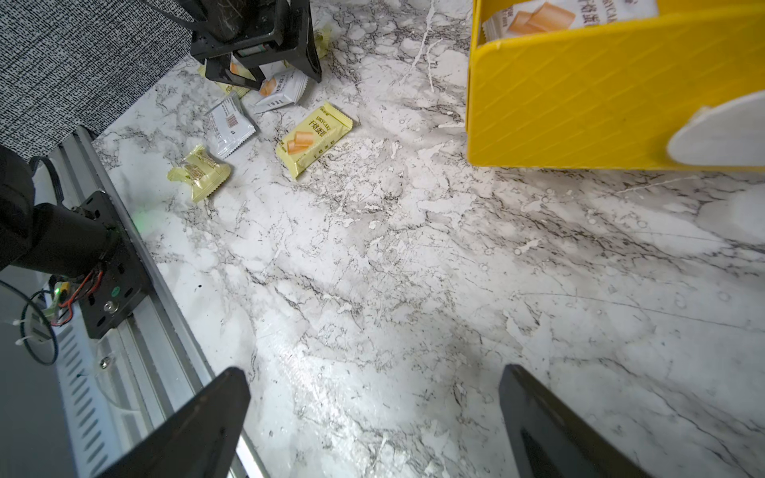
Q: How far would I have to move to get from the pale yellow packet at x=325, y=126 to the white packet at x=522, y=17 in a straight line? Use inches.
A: 7.7 inches
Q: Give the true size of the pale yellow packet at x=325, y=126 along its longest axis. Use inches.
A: 3.2 inches
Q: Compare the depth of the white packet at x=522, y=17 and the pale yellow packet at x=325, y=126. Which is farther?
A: the pale yellow packet
